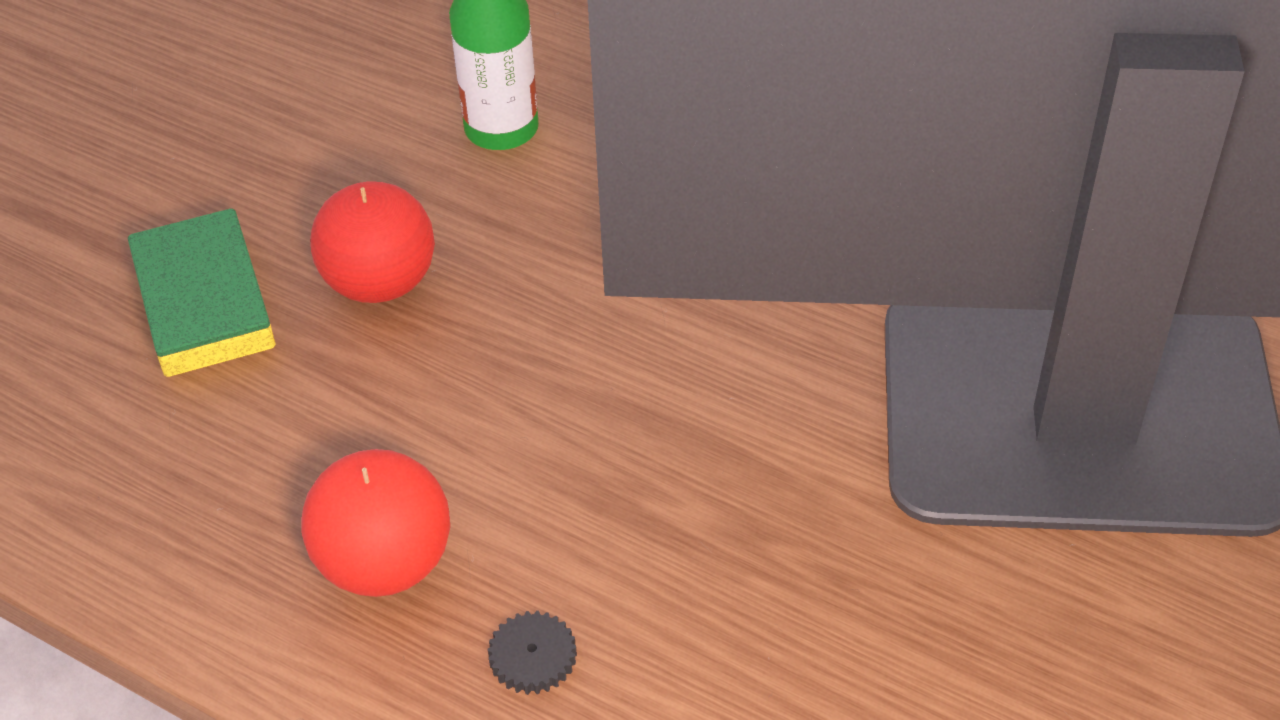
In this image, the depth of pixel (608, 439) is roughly 1051 mm.
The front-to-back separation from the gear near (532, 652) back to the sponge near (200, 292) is 151 mm.
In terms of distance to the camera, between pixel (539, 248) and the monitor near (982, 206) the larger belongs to pixel (539, 248).
